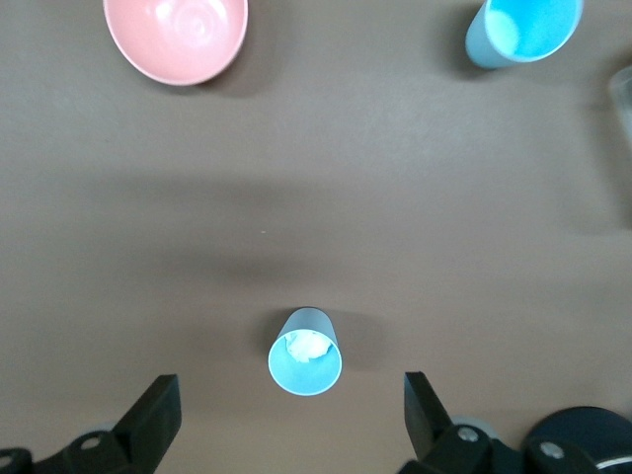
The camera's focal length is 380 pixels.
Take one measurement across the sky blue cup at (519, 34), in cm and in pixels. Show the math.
Real size: about 8.9 cm
Opposite edges: (467, 34), (572, 34)
Size in the image = 572 - 467 = 105 px
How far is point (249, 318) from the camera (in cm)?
47.4
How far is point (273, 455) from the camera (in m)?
0.520
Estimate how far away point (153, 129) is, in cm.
42.6
